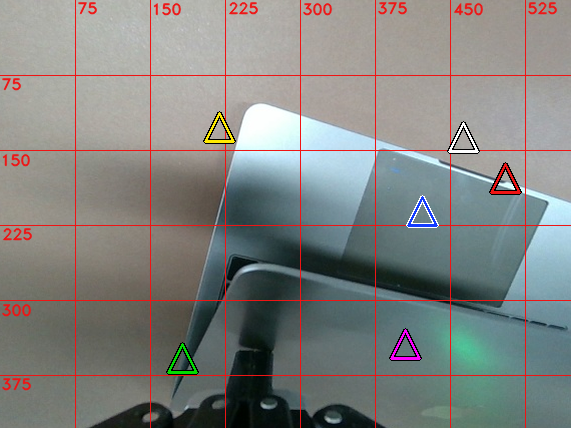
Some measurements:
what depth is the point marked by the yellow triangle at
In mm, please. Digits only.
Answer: 225
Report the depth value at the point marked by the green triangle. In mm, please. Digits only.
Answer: 255
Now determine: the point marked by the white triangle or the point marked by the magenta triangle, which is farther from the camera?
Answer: point marked by the white triangle
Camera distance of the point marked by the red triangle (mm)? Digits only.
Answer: 267
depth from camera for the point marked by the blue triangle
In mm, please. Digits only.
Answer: 257
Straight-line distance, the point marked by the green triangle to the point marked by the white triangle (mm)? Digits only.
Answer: 235
